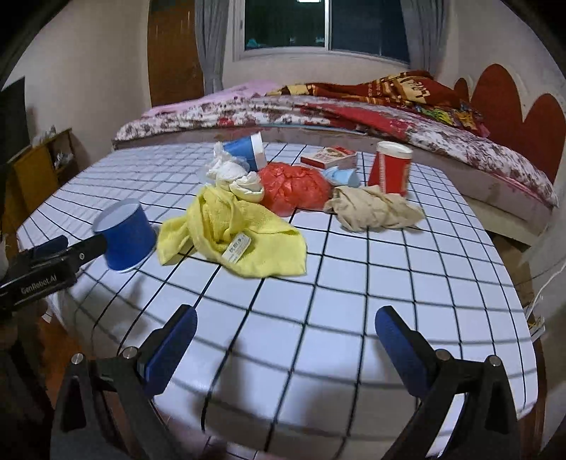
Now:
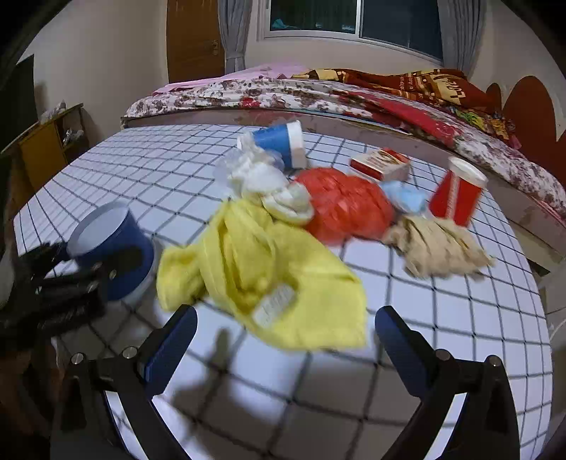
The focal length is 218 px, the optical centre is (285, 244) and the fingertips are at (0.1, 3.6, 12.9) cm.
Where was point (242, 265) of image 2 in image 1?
[214, 219]
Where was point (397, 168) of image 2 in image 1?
[339, 159]
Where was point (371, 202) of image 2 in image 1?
[310, 182]
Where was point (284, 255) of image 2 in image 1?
[244, 218]
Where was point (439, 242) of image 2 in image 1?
[363, 201]
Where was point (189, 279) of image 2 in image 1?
[180, 237]
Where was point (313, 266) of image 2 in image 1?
[266, 227]
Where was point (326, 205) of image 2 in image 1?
[275, 186]
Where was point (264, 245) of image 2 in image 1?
[227, 205]
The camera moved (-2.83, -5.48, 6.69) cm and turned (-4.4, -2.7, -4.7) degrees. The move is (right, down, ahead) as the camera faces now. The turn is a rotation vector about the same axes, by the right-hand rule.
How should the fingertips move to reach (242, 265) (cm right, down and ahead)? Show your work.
Match in image 1: (214, 219)
Lens distortion: small
With the camera's turn undone = (214, 219) rotated by (4.4, 2.7, 4.7) degrees = (227, 197)
Shift in y = 197 - 265 = -68 px
Pixels from centre = 197 - 244 = -47 px
Depth = (focal length · move down - pixels from centre · move ahead) / shift = (218 · (-5.48) - (-47) · 6.69) / (-68) = (-1194.64 - (-314.43)) / (-68) = -880.21 / (-68) = 12.9 cm
Right of the camera = (x - centre x) · depth / focal length = (242 - 285) · 12.9 / 218 = -2.5 cm
Down from the camera = (y - centre y) · depth / focal length = (265 - 244) · 12.9 / 218 = 1.2 cm
From the fingertips = (right, down, depth) - fingertips = (-2.5, 1.2, 12.9) - (0.1, 3.6, 12.9) = (-2.6, -2.4, 0.0) cm
Between the fingers? no
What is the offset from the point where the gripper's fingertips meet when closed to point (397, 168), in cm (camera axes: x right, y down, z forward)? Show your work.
Match in image 1: (339, 159)
Lens distortion: too large to triangulate
Estimated depth ≈ 24.6 cm
Right of the camera ≈ 14.7 cm
Down from the camera ≈ -9.9 cm
From the fingertips = (right, down, depth) - fingertips = (14.7, -9.9, 24.6) - (0.1, 3.6, 12.9) = (14.6, -13.5, 11.7) cm
Between the fingers? no
